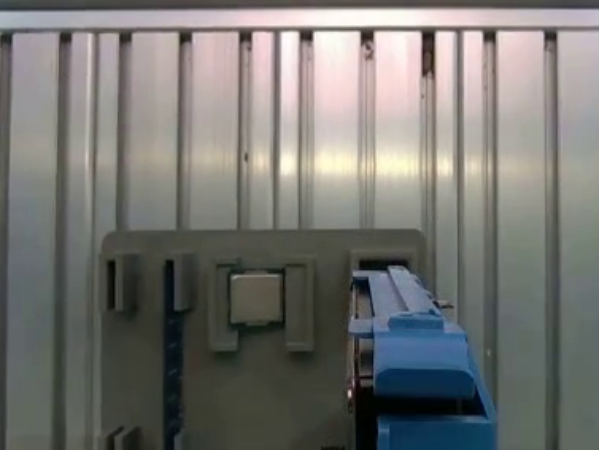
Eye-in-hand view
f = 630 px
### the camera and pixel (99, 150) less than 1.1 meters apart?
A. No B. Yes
B. Yes

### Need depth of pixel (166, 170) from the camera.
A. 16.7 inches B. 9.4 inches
A. 16.7 inches

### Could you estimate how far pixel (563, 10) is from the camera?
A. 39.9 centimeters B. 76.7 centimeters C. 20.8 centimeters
A. 39.9 centimeters

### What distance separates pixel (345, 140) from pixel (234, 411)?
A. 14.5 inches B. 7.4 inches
B. 7.4 inches

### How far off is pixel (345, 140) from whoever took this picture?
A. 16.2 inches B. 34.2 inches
A. 16.2 inches

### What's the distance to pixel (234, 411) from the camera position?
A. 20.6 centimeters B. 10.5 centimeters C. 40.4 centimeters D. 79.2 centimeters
C. 40.4 centimeters

